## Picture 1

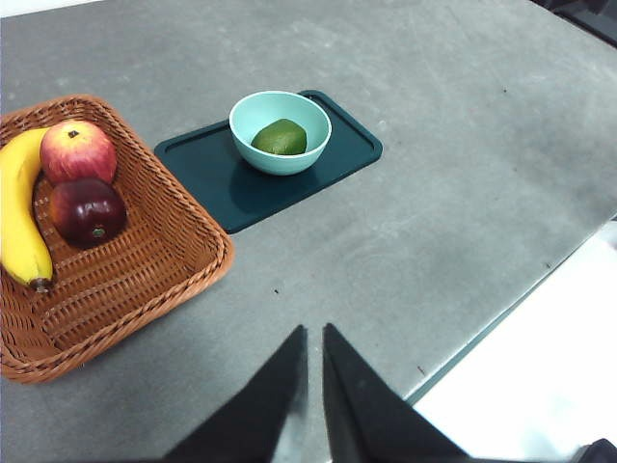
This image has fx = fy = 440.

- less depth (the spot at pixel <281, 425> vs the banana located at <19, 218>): the spot at pixel <281, 425>
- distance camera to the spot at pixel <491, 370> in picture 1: 0.425 meters
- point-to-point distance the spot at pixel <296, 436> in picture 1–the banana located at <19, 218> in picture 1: 0.404 meters
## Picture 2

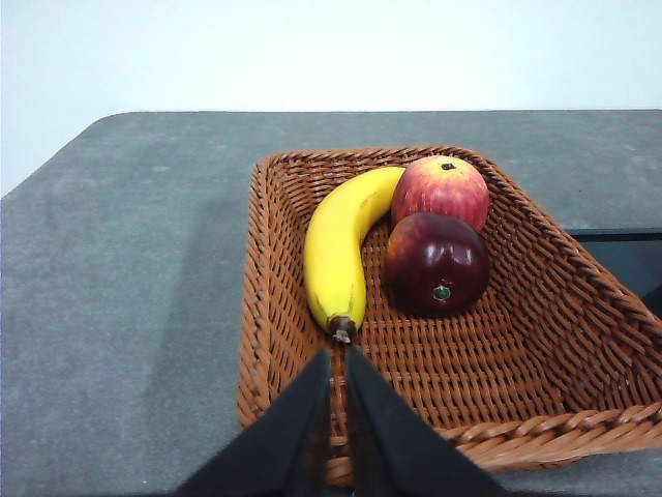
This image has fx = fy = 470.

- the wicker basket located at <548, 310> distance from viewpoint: 0.274 meters
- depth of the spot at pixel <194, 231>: 0.405 meters
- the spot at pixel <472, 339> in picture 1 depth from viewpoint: 0.441 meters
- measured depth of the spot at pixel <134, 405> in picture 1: 0.360 meters
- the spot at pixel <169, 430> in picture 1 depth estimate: 0.352 meters
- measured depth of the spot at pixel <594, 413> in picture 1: 0.413 meters
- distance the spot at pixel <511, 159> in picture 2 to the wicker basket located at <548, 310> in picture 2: 0.331 meters
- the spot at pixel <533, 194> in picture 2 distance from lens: 0.481 meters
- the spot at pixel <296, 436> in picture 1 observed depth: 0.098 meters
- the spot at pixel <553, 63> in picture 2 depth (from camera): 0.705 meters
